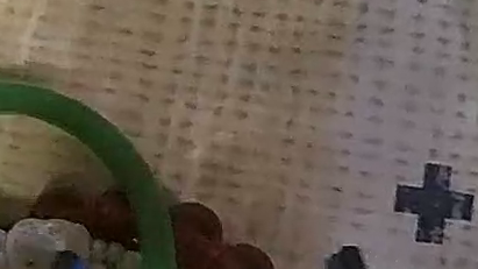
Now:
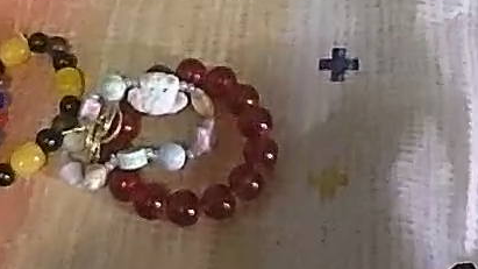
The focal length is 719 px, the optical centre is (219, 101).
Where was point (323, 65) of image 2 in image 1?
[404, 202]
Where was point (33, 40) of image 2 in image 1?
out of view
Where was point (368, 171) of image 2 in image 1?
out of view
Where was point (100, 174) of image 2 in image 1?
out of view
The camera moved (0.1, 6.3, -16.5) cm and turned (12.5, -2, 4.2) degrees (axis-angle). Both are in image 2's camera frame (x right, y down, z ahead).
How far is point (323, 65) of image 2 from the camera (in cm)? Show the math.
Same point in image 1: (404, 202)
Lens distortion: too large to triangulate
Depth ≈ 29.6 cm
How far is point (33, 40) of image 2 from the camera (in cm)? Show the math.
Same point in image 1: out of view, so can't triangulate
Depth ≈ 31.7 cm
